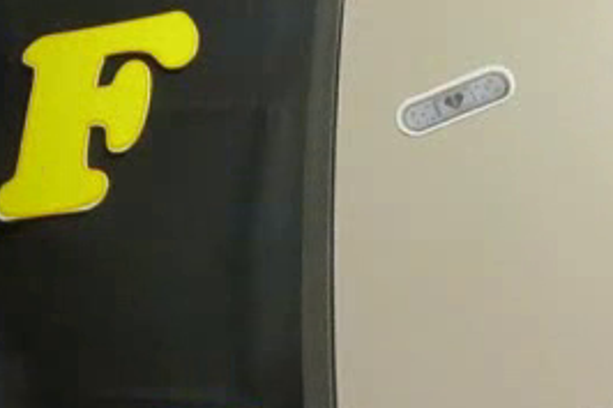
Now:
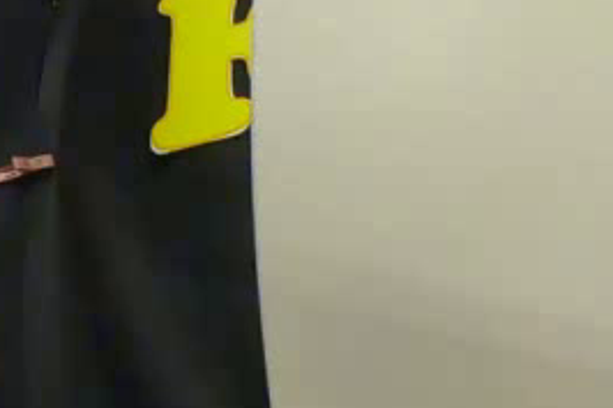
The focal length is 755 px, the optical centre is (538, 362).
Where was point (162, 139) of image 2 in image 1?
[7, 204]
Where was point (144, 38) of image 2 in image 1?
[2, 88]
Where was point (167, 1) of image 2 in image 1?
[33, 50]
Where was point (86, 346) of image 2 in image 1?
out of view
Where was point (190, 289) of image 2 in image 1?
[18, 367]
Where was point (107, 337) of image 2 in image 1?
out of view
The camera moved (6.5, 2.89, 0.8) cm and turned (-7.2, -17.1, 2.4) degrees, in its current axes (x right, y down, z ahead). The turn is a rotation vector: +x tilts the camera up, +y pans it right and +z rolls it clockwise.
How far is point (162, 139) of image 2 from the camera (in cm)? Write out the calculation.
Same point in image 1: (7, 204)
Lens distortion: too large to triangulate
Depth ≈ 83.8 cm
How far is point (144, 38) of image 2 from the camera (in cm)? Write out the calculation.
Same point in image 1: (2, 88)
Lens distortion: too large to triangulate
Depth ≈ 83.9 cm
